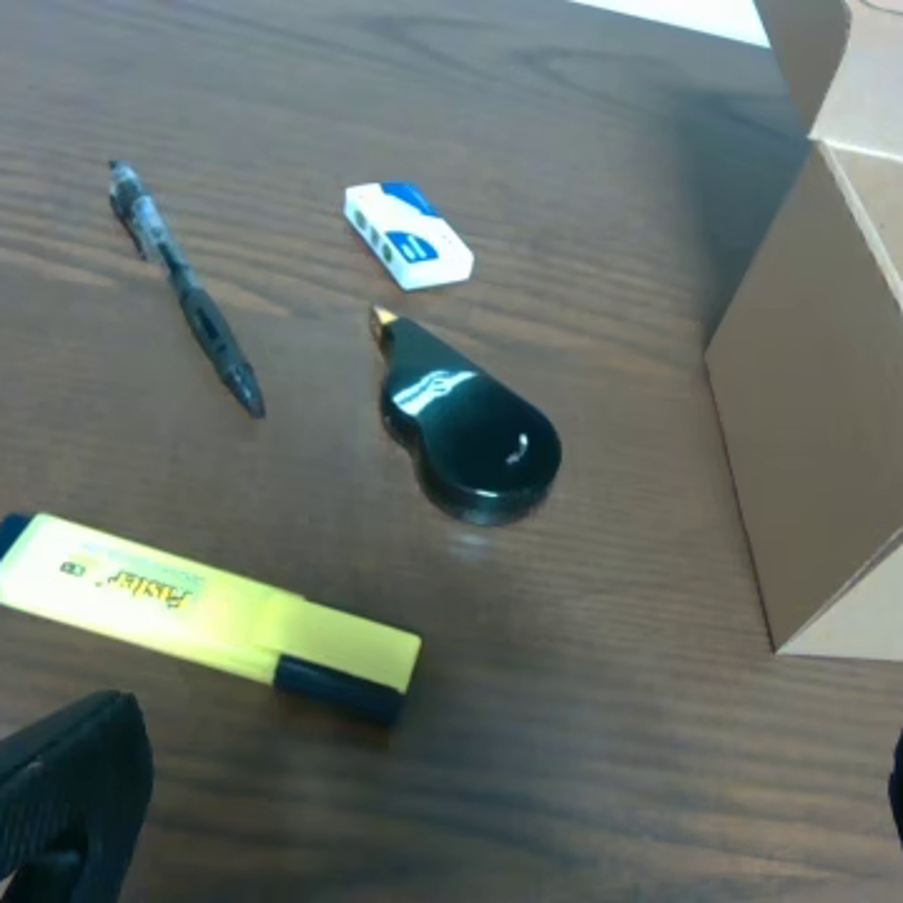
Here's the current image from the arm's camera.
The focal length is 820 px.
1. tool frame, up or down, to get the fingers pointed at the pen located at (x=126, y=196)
It's up in the gripper's frame.
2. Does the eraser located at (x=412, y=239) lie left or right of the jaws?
Pretty sure it's left.
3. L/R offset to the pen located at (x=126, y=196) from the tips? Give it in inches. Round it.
Approximately 6 inches left.
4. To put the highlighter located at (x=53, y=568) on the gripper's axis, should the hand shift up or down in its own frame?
Go down.
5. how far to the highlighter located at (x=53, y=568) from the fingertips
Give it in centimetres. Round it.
The gap is 16 centimetres.
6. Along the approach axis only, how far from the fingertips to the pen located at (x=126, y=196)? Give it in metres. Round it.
Roughly 0.25 metres ahead of the tips.
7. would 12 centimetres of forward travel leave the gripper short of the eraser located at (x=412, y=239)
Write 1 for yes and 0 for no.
1
